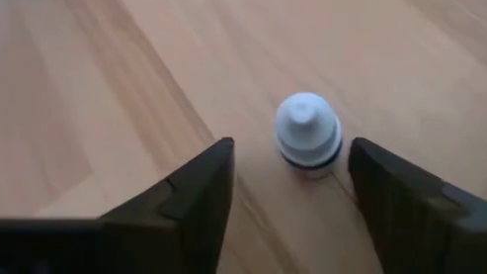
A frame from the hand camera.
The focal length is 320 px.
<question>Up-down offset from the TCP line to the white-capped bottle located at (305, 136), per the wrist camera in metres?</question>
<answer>up: 0.014 m</answer>
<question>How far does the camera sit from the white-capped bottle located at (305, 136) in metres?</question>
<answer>about 0.086 m</answer>
